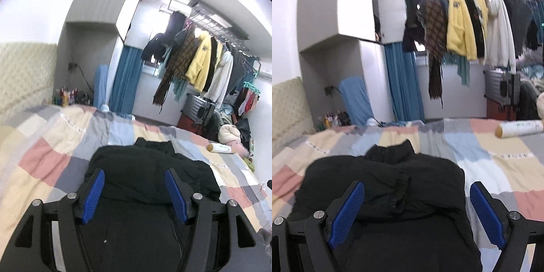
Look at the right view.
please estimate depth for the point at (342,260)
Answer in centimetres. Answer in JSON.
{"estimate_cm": 24}
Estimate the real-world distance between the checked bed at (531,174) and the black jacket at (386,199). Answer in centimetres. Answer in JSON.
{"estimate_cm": 51}
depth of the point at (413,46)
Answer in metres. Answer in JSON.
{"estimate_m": 1.56}
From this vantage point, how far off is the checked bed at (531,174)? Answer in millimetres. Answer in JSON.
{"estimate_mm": 427}
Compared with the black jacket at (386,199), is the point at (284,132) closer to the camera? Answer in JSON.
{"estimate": false}
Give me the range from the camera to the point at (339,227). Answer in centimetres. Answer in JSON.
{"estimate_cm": 7}
